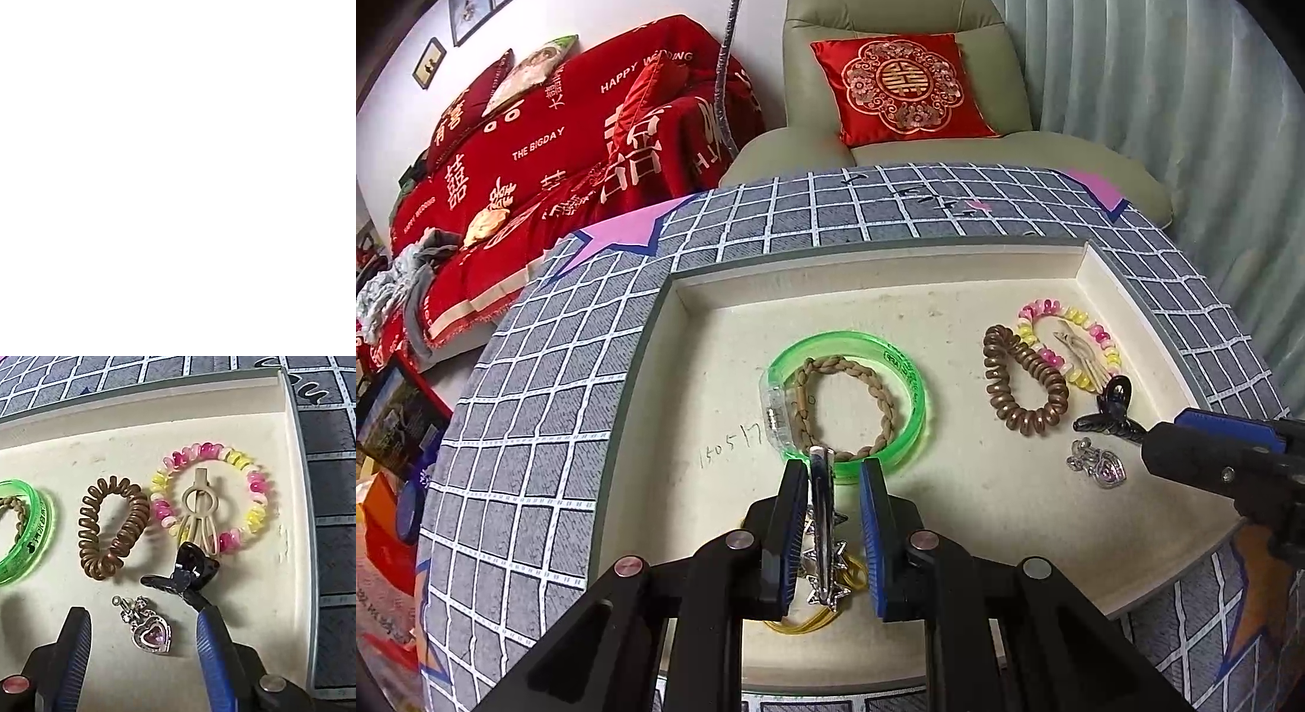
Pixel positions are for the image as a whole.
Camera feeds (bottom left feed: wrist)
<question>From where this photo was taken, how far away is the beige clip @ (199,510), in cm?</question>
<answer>Somewhere near 18 cm.</answer>
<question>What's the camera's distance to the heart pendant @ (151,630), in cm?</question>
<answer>Somewhere near 16 cm.</answer>
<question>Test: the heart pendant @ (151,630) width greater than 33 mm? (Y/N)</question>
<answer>N.</answer>
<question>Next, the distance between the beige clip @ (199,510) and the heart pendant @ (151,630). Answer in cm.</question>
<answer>They're about 7 cm apart.</answer>
